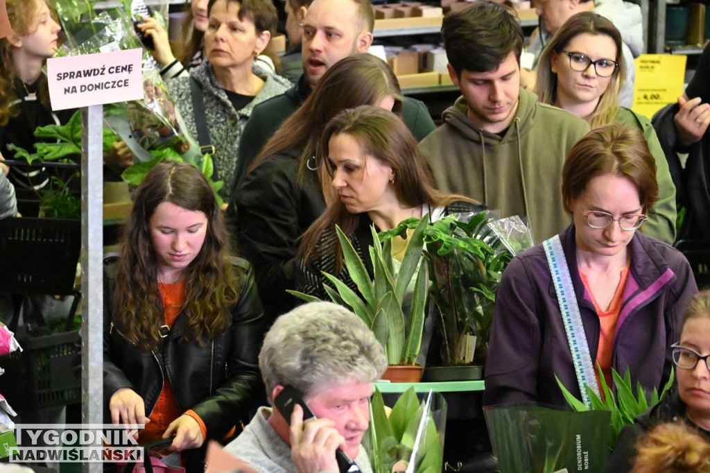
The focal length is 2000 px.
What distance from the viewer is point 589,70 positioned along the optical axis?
22.3ft

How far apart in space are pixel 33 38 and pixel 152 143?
768mm

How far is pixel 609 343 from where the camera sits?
4.77 metres

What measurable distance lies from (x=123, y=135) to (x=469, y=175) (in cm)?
131

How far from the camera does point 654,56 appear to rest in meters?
9.85

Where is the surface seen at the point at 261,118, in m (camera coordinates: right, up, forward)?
(-0.35, 0.44, 7.40)

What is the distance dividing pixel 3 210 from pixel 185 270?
111cm

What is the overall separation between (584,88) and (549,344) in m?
2.27

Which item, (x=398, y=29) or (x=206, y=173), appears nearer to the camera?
(x=206, y=173)

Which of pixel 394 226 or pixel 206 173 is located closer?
pixel 394 226

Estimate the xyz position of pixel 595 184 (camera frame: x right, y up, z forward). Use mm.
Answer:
(565, 121, 4680)

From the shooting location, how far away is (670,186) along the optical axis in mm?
6687

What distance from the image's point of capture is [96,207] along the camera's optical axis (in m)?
4.51

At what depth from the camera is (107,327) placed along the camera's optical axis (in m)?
5.70

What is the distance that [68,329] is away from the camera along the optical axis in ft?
24.1

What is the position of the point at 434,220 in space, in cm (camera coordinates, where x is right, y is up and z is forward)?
(22, 4, 562)

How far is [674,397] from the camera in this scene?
4.02m

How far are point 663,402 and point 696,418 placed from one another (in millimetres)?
135

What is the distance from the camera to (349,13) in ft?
24.7

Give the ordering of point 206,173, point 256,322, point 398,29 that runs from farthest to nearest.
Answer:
1. point 398,29
2. point 206,173
3. point 256,322

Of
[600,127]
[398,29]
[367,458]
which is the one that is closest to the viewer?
[367,458]

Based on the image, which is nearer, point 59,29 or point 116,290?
point 116,290

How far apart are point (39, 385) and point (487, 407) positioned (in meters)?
2.96
